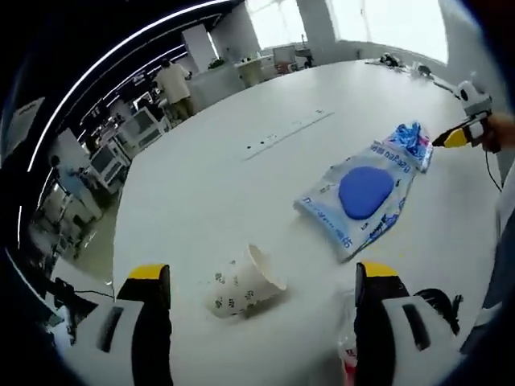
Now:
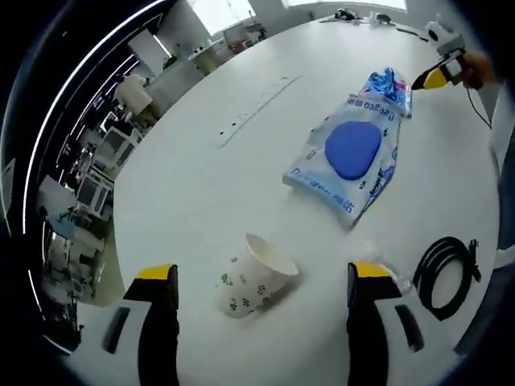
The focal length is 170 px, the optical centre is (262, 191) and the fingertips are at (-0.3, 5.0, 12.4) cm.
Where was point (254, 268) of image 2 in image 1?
[250, 273]
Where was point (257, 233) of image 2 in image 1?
[257, 246]
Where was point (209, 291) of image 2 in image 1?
[200, 286]
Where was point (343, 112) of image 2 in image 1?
[362, 157]
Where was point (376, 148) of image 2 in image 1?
[385, 195]
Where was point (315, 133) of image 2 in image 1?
[334, 170]
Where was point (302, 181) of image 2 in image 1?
[311, 210]
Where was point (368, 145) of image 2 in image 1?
[378, 191]
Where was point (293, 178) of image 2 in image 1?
[303, 206]
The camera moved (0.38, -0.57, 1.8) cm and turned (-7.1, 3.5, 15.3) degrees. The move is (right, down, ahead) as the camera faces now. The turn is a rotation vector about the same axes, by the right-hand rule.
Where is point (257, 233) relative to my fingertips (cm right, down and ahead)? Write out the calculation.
In image 1: (257, 246)
Lens distortion: small
Without the rotation = (257, 246) rotated by (7.1, -3.5, -15.3) degrees = (259, 225)
Shift in y = 225 - 233 = -8 px, too small to triangulate
Estimated depth ≈ 22.0 cm
Right of the camera ≈ -0.8 cm
Down from the camera ≈ 5.6 cm
Offset = (right, down, depth) - fingertips = (-0.8, 5.6, 22.0) - (-0.3, 5.0, 12.4) = (-0.5, 0.6, 9.6) cm
Between the fingers? no
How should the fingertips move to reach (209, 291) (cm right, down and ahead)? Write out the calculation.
In image 1: (200, 286)
Lens distortion: too large to triangulate
Estimated depth ≈ 20.5 cm
Right of the camera ≈ -7.7 cm
Down from the camera ≈ 14.5 cm
Offset = (right, down, depth) - fingertips = (-7.7, 14.5, 20.5) - (-0.3, 5.0, 12.4) = (-7.4, 9.5, 8.1) cm
Between the fingers? no
